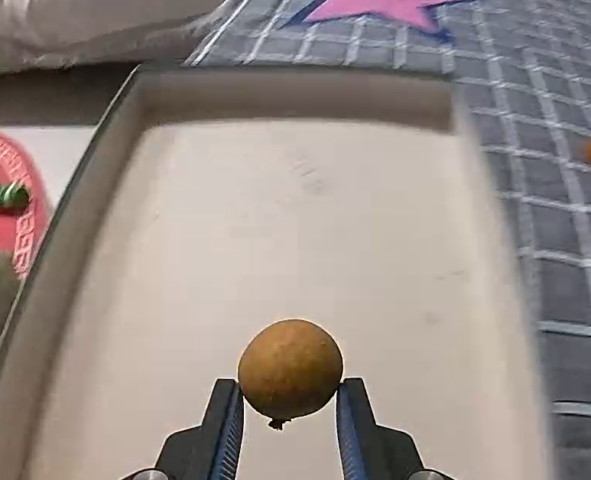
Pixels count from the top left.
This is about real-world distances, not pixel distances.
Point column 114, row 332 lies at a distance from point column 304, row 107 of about 7.1 inches.
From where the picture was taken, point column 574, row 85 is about 13.4 inches away.
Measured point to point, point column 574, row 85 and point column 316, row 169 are 10.2 inches apart.
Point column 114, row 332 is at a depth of 7.9 inches.
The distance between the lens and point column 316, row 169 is 10.4 inches.
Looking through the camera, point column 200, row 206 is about 9.8 inches away.
